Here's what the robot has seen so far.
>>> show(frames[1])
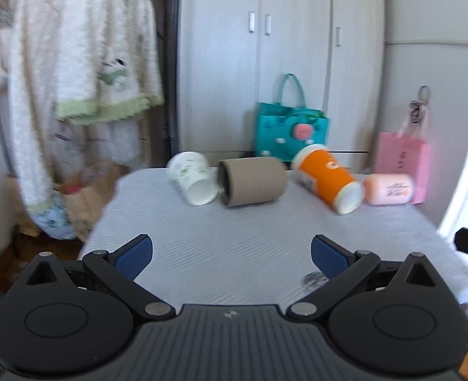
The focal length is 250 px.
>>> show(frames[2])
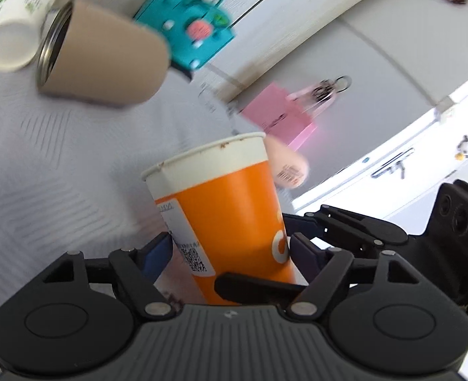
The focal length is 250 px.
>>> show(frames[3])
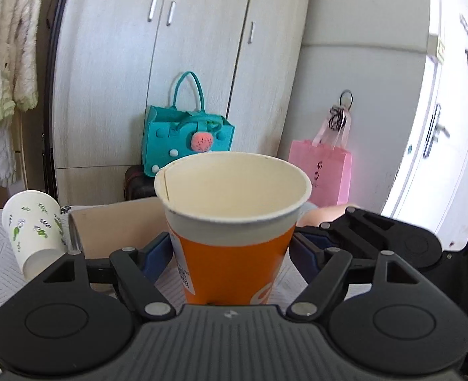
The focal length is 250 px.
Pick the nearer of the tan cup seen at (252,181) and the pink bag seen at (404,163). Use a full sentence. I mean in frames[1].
Of the tan cup seen at (252,181) and the pink bag seen at (404,163), the shallower in depth is the tan cup.
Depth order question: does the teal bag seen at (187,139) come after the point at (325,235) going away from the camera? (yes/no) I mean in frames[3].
Yes
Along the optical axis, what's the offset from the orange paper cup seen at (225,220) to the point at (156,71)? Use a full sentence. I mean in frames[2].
From the viewpoint, the point at (156,71) is farther than the orange paper cup seen at (225,220) by approximately 0.057 metres.
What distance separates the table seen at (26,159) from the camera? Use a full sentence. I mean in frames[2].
The range from the camera to the table seen at (26,159) is 0.114 metres.
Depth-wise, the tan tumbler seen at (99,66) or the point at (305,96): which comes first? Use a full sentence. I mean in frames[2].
Of the tan tumbler seen at (99,66) and the point at (305,96), the one in front from the camera's view is the tan tumbler seen at (99,66).
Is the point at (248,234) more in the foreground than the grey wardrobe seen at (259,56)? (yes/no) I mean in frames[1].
Yes
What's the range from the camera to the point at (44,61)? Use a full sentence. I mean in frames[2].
The point at (44,61) lies at roughly 0.136 metres from the camera.
